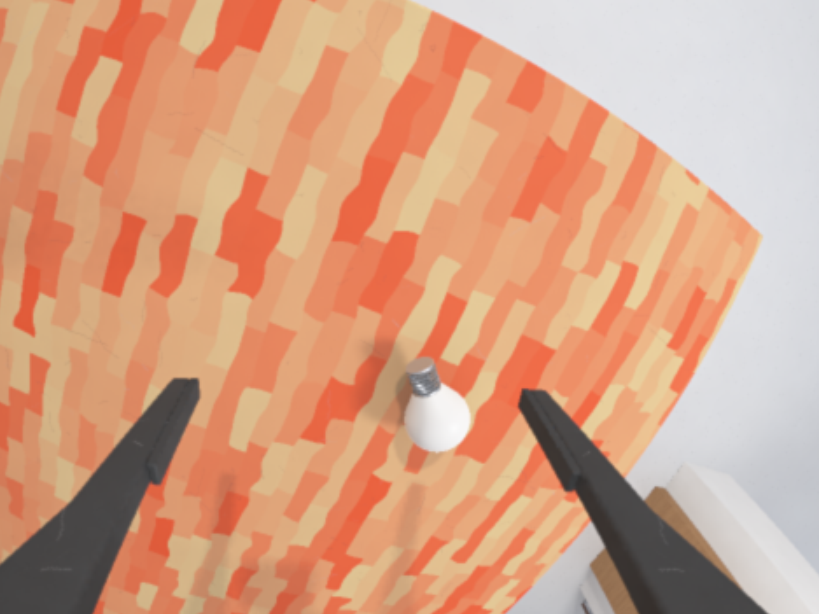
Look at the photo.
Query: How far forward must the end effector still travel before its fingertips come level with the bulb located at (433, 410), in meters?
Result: 0.066 meters.
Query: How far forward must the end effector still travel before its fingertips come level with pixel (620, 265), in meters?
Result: 0.096 meters.
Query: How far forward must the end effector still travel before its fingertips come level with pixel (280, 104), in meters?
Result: 0.091 meters.
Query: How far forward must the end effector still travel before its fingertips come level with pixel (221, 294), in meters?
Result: 0.089 meters.
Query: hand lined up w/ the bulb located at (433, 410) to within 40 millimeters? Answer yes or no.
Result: No.
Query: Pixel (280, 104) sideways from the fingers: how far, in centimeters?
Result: 3.1 centimeters left.
